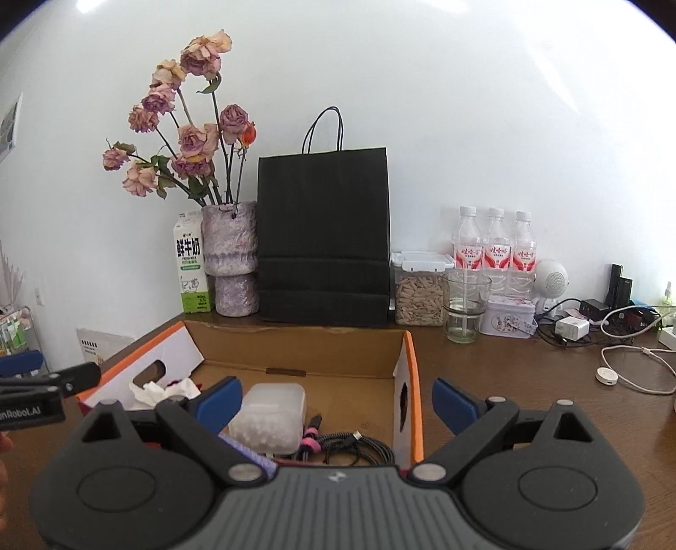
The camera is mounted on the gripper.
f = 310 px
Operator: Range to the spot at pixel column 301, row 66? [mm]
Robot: I'd estimate 553 millimetres.
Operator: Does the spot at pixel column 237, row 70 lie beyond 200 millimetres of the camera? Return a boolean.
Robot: True
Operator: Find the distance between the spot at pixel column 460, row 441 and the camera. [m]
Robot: It's 0.067 metres away.
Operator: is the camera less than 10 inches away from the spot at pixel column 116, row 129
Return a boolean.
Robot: False
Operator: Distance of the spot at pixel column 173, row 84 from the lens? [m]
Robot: Depth: 0.425 metres.
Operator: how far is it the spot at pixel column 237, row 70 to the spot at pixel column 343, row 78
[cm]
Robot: Straight line: 27.1 centimetres.
